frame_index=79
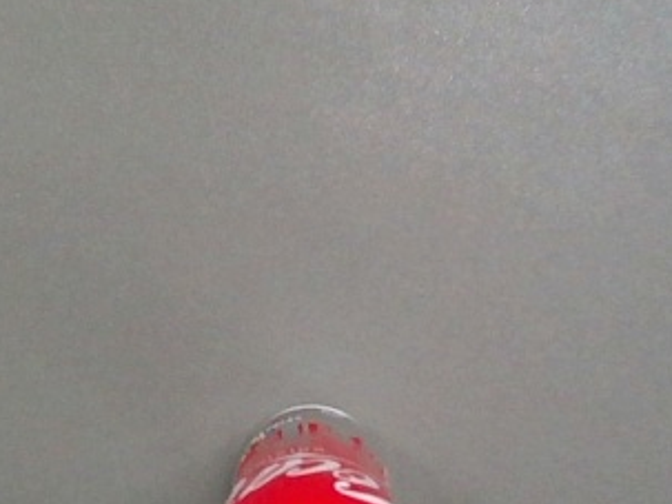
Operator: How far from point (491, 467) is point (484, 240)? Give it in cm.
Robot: 8.2 centimetres
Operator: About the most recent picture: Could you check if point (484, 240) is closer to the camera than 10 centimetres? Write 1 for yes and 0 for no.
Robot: 0
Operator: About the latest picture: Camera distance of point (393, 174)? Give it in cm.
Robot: 30.5 centimetres
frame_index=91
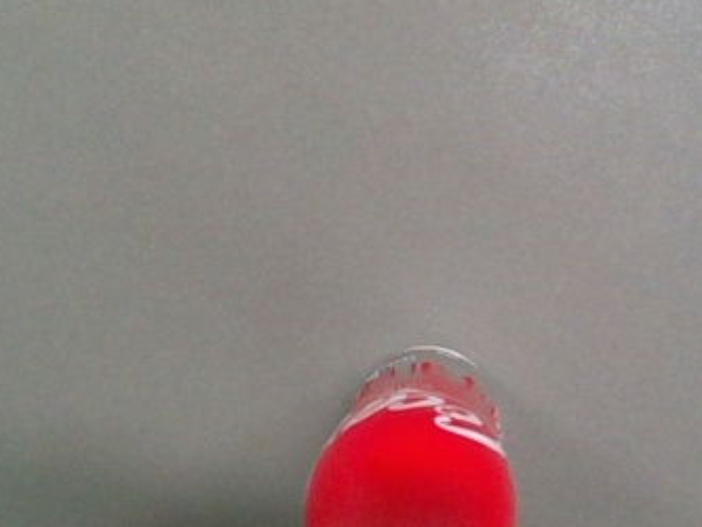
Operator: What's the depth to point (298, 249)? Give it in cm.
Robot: 29.8 centimetres
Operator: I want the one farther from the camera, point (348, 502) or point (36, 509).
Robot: point (36, 509)
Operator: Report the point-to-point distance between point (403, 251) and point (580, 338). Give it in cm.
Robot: 7.1 centimetres
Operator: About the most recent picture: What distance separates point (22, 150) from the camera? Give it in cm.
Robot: 30.9 centimetres
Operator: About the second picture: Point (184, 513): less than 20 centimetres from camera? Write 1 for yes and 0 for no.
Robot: 0
